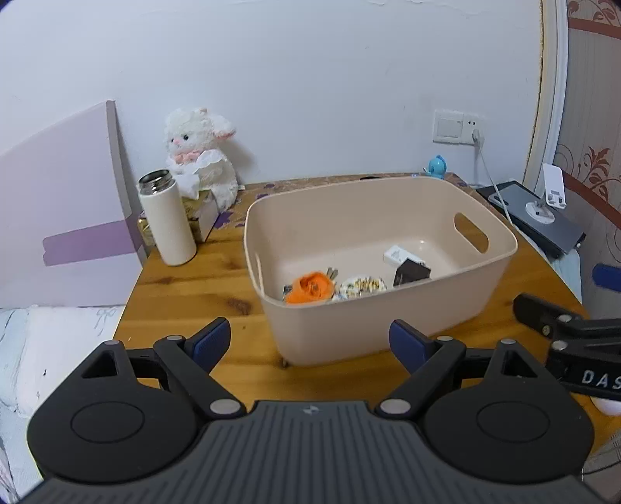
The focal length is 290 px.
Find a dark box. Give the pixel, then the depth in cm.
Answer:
[411,271], 36.0 cm

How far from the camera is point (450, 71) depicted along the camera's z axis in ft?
1.846

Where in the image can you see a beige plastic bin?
(388,321)

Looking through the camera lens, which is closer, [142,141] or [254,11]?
[254,11]

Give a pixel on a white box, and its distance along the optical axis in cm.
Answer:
[395, 255], 42.2 cm

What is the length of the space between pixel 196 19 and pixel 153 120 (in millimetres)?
263

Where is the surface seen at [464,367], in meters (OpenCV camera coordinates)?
(0.054, 0.040, 0.086)

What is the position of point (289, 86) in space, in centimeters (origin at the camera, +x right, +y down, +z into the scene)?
(-4.9, -37.1, 56.8)

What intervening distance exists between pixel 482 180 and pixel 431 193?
50.7 centimetres

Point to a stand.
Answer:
(543, 221)

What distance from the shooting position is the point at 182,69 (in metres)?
0.502

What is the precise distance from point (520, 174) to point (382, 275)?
29.80 inches

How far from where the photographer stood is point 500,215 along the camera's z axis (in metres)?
0.546

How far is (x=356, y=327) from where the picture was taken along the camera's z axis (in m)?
0.255

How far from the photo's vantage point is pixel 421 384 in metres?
0.069

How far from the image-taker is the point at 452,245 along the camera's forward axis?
40.7cm

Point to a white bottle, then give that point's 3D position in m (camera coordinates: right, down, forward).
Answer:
(167, 221), at (-0.223, -0.050, 0.408)

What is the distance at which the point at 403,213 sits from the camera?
1.436ft

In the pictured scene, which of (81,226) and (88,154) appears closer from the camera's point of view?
(88,154)

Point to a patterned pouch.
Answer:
(363, 286)

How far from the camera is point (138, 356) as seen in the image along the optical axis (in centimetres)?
8.5

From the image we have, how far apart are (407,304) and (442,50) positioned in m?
0.654

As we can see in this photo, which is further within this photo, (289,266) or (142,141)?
(142,141)
